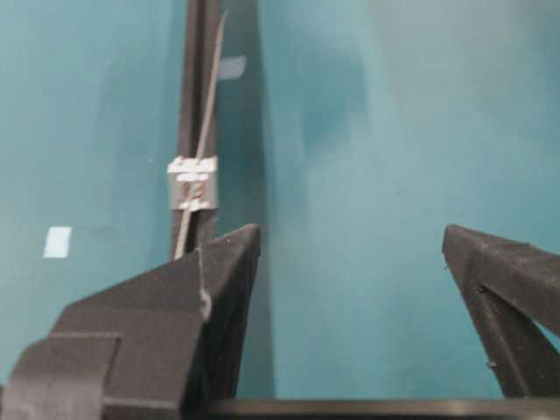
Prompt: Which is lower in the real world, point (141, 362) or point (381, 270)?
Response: Point (381, 270).

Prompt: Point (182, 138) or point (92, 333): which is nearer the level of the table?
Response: Point (182, 138).

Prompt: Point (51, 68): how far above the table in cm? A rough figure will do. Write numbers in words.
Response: Zero centimetres.

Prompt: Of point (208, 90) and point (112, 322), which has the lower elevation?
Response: Point (208, 90).

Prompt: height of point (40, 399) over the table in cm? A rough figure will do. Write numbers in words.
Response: Nineteen centimetres.

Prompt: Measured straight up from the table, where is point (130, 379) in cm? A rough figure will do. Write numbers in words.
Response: Nineteen centimetres.

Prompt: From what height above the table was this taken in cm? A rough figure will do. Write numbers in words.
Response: Twenty-five centimetres.

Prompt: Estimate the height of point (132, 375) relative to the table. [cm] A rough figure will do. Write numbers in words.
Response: Nineteen centimetres.

